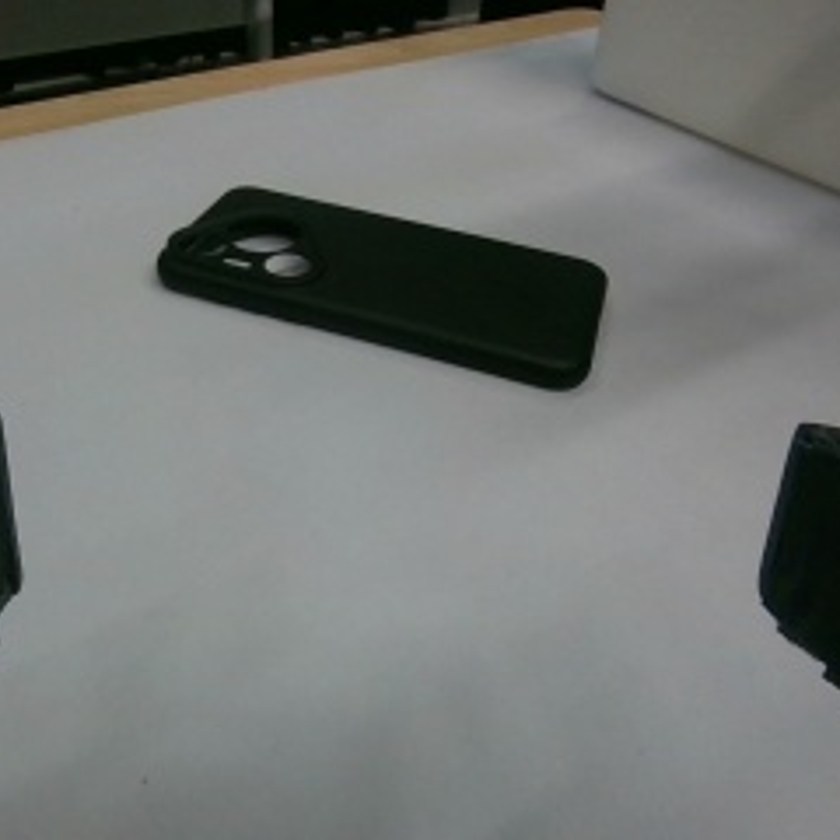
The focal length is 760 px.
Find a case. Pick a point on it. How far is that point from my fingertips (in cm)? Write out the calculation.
Where the fingertips would meet: pixel (387, 464), depth ≈ 11.2 cm
Case: pixel (400, 292), depth ≈ 27.6 cm
Forward = object depth - fingertip depth = 27.6 - 11.2 = 16.4 cm
Right of the fingertips ≈ 2.0 cm
Down from the fingertips ≈ -5.3 cm
Total distance = √(forward² + right² + down²) = √(16.4² + 2.0² + (-5.3)²) = 17.4 cm
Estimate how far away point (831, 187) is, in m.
0.37
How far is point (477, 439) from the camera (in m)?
0.23
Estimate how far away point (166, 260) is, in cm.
28.6
